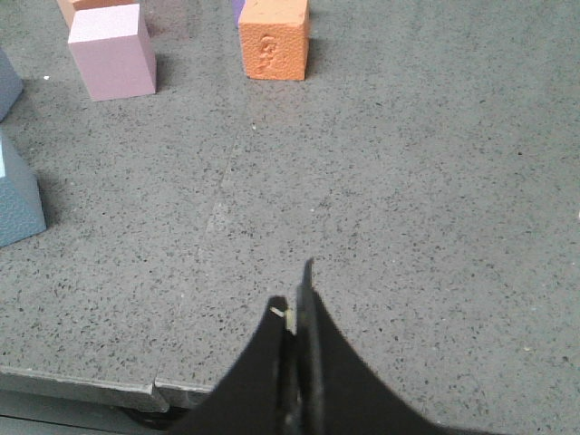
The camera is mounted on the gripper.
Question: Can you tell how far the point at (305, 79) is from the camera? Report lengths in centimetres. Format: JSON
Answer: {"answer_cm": 44.8}

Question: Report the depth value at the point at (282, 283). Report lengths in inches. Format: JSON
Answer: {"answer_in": 11.7}

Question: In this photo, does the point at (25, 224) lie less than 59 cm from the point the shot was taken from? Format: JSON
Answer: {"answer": true}

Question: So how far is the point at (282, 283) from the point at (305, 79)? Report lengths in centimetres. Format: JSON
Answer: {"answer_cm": 23.5}

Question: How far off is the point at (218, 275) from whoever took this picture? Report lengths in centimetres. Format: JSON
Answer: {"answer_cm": 30.3}

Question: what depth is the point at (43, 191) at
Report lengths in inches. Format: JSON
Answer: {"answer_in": 14.2}

